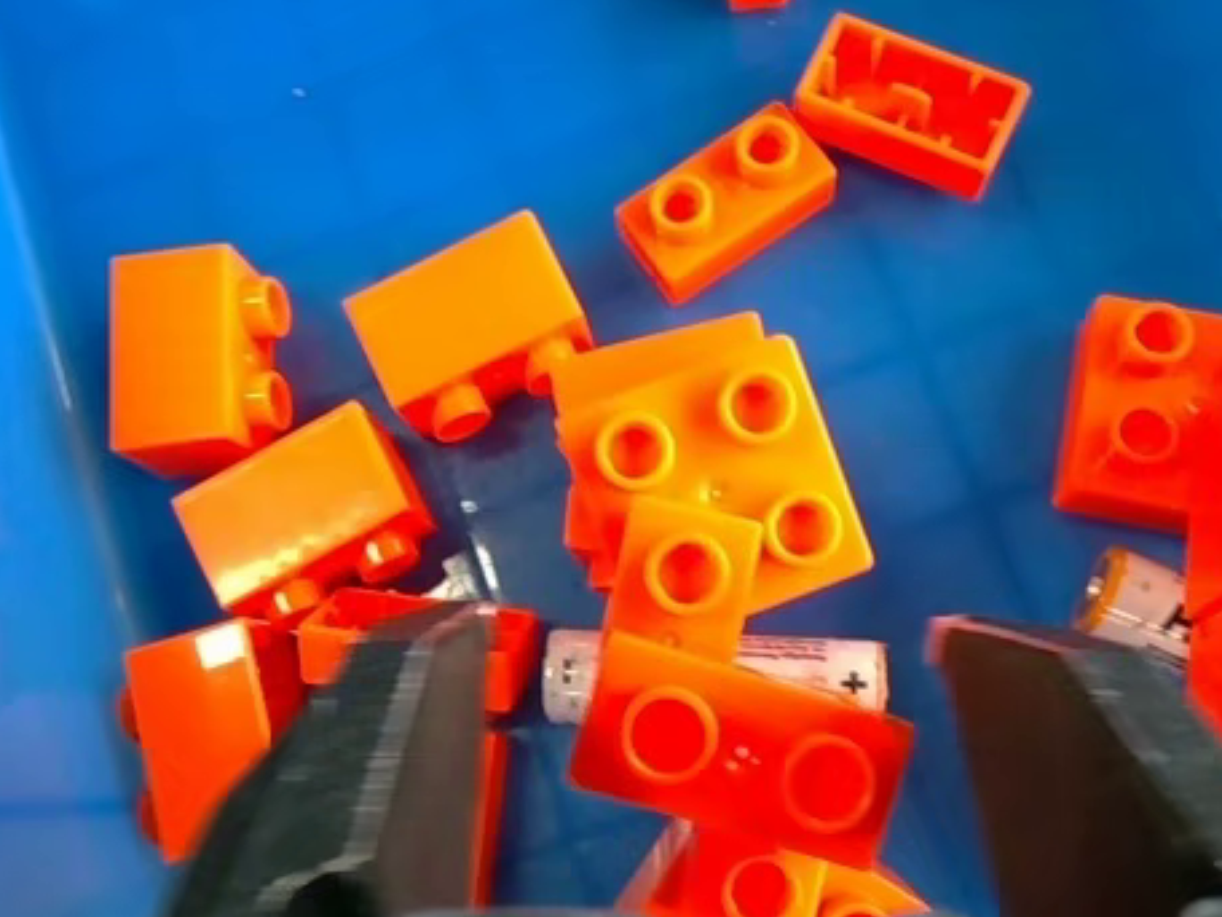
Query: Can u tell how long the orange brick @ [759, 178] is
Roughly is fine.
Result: 3 centimeters
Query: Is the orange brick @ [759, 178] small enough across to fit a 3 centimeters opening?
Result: yep
